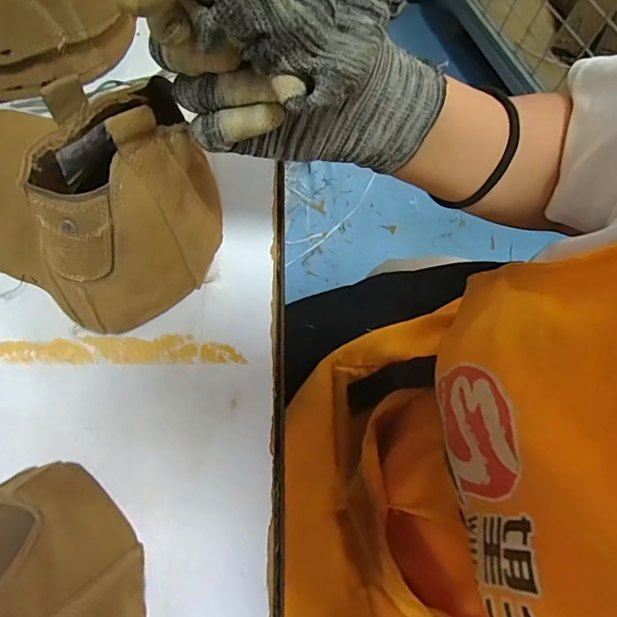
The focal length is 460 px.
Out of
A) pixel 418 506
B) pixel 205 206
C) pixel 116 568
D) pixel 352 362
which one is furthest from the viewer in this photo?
pixel 352 362

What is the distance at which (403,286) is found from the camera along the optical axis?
56.8 cm

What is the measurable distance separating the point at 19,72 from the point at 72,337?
249 mm

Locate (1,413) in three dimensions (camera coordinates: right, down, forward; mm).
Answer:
(-212, 70, 316)

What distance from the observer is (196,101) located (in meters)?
0.21

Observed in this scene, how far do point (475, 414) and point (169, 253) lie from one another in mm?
214

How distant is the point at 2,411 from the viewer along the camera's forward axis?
316mm

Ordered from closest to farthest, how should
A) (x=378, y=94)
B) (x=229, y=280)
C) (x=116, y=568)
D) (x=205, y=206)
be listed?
(x=378, y=94) → (x=116, y=568) → (x=205, y=206) → (x=229, y=280)

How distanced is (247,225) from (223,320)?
0.08 m

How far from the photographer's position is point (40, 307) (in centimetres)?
33.2

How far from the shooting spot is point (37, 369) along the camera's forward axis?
322mm

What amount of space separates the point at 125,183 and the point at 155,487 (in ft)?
0.63

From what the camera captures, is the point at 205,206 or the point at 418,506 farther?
the point at 418,506

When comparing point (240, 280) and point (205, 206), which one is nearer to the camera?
point (205, 206)

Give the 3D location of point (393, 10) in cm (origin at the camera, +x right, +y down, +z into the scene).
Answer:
(29.2, -103.9, 150.4)

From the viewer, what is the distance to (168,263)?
0.29 metres

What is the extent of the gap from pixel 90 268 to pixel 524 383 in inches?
10.08

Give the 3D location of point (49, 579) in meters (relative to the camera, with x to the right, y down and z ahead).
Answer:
(-0.118, 0.121, 0.217)

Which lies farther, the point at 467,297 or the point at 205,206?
the point at 467,297

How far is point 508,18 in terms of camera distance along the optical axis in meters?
1.19

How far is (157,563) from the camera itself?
0.29m

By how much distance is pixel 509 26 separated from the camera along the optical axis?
1.18 metres

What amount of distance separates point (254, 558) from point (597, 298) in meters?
0.24
